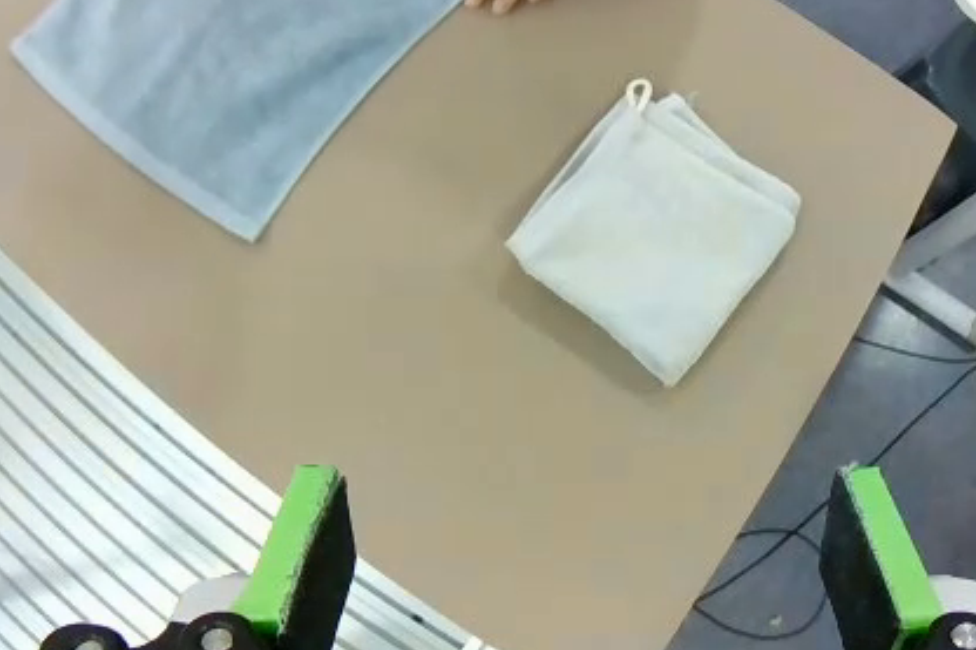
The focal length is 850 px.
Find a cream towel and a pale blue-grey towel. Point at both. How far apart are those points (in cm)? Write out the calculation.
Cream towel: pixel (658, 228), depth ≈ 65.2 cm
Pale blue-grey towel: pixel (240, 10), depth ≈ 70.4 cm
Difference in the image plane ≈ 41.7 cm
Depth difference = 70.4 - 65.2 = 5.2 cm
Distance = √(difference in the image plane² + depth difference²) = √(41.7² + 5.2²) = 42.0 cm
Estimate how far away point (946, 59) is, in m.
1.303
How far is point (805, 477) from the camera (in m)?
1.521
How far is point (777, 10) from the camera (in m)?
0.765
